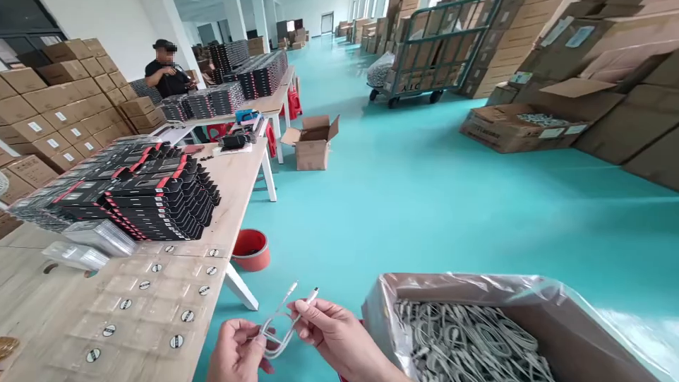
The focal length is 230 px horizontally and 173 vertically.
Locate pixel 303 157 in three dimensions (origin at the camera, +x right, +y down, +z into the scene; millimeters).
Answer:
(-353, -443, 2284)

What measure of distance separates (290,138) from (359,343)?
7.401 feet

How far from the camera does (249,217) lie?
170.6cm

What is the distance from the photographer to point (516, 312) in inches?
27.51

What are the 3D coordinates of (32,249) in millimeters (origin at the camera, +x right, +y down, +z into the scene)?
(-1303, 331, 540)

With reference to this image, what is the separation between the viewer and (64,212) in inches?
19.63

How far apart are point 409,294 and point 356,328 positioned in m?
0.326

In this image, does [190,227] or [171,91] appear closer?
[190,227]

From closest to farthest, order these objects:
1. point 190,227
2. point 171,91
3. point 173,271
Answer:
point 173,271, point 190,227, point 171,91

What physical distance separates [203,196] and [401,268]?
1.328 metres

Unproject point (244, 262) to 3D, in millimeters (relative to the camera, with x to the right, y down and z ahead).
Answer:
(-571, 604, 1295)

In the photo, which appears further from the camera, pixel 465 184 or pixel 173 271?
pixel 465 184

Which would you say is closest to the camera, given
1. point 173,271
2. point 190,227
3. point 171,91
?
point 173,271

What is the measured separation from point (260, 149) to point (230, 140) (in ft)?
0.771

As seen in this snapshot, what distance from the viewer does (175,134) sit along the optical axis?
5.968 ft

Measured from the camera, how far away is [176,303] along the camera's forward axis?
49.4cm

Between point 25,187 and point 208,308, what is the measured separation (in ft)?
8.950

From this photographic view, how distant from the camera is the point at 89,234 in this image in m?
0.485

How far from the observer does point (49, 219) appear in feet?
1.661

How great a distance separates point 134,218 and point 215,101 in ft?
6.090

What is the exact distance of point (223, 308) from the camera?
906 millimetres

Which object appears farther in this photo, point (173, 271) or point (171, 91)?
point (171, 91)

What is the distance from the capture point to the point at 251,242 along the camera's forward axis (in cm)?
128.6
